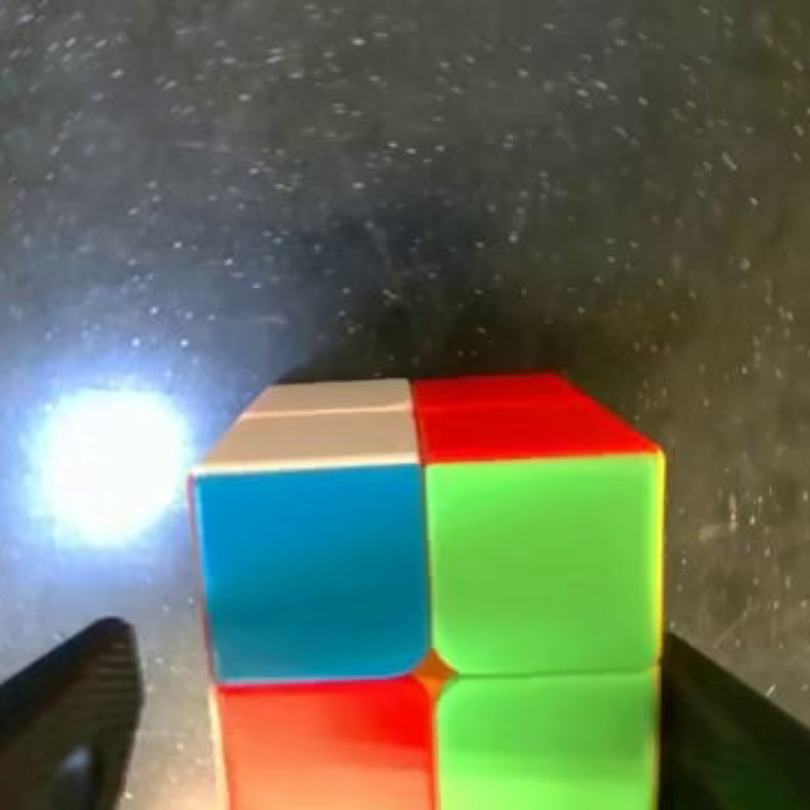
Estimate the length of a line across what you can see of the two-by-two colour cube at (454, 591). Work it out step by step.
Physical span ~ 4.8 cm
Edge pixels: (203, 591), (662, 591)
Span in pixels = 662 - 203 = 459 px
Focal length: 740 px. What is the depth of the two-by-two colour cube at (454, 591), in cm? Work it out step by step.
Depth = focal length * physical span / span in pixels = 740 * 4.8 / 459 = 7.7 cm
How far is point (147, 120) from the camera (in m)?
0.12
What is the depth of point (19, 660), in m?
0.13
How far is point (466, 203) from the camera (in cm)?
11.6
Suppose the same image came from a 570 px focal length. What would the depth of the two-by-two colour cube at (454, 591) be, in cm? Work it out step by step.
Depth = focal length * physical span / span in pixels = 570 * 4.8 / 459 = 6.0 cm
